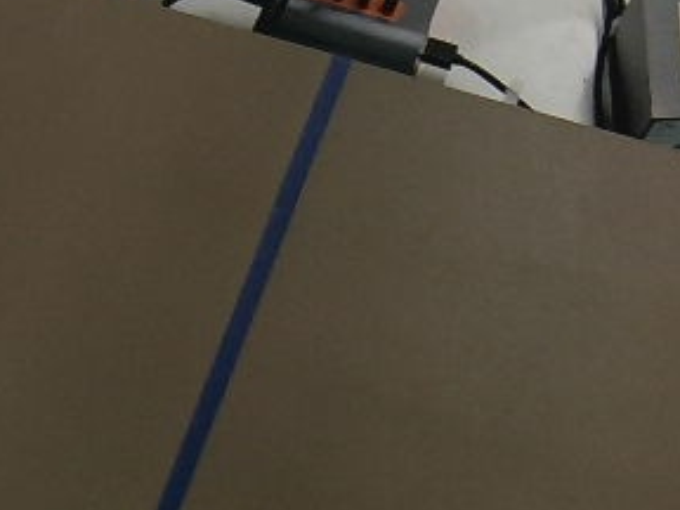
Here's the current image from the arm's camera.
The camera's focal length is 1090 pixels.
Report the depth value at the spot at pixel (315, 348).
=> 0.494 metres
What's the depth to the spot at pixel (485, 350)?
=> 0.494 metres
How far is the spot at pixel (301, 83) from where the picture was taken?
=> 0.536 metres
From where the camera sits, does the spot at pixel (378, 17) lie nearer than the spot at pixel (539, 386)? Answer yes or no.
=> No
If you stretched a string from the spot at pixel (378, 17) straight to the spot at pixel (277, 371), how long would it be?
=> 0.235 metres
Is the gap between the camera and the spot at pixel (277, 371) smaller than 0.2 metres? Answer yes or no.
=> No
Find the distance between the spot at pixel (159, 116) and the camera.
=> 0.530 metres
